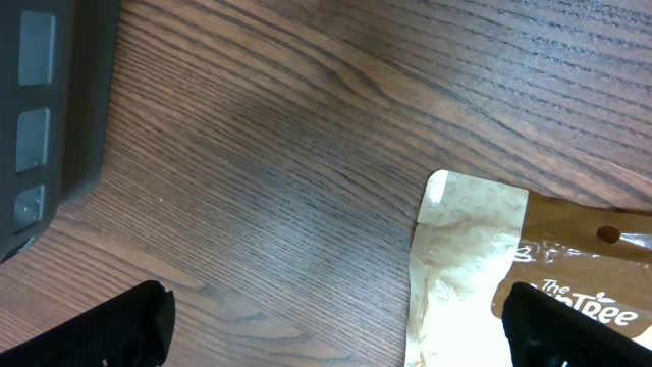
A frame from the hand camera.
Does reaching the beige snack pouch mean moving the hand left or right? right
